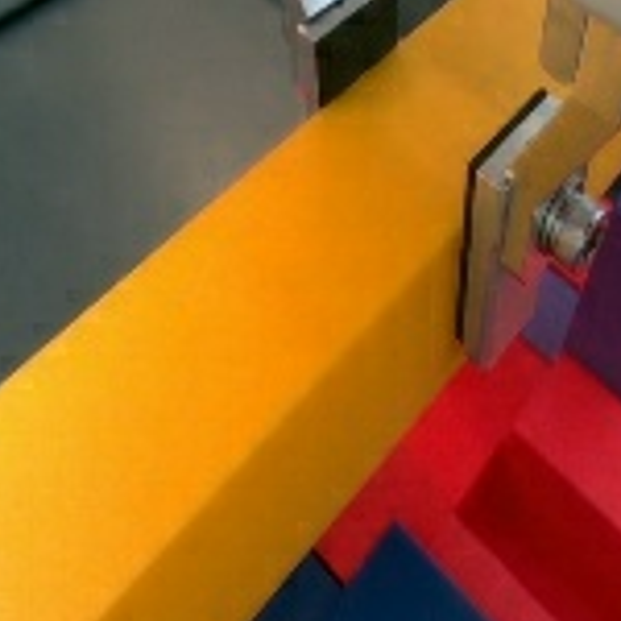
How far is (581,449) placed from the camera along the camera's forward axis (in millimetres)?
211

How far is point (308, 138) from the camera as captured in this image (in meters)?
0.131

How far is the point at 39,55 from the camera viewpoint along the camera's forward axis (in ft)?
1.336

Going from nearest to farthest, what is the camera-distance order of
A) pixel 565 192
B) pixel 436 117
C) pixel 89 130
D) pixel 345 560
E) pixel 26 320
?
1. pixel 565 192
2. pixel 436 117
3. pixel 345 560
4. pixel 26 320
5. pixel 89 130

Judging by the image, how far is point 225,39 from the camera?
41.2 centimetres

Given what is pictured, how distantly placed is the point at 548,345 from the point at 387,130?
141 mm

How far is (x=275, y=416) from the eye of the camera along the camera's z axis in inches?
3.84

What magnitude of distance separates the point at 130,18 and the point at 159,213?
12.9cm

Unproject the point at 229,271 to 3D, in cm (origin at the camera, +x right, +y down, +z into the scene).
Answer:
(-1.4, -0.5, 11.4)

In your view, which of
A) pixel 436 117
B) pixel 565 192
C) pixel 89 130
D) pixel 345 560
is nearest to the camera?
pixel 565 192

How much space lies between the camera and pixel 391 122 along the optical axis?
13.1 centimetres

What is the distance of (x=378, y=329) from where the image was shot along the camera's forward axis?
10.7 cm

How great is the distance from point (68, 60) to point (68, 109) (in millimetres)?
34

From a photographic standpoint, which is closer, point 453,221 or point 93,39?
point 453,221

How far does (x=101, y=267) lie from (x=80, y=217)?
2.9 centimetres

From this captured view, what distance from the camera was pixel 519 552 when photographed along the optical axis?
242 mm

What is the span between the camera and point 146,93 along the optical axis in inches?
15.33

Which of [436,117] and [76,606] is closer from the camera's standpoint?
[76,606]

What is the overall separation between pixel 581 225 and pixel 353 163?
0.143 ft

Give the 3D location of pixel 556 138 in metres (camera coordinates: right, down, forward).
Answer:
(0.041, -0.021, 0.105)

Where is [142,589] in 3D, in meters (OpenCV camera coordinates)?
(-0.023, 0.029, 0.089)

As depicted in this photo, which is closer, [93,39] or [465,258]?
[465,258]
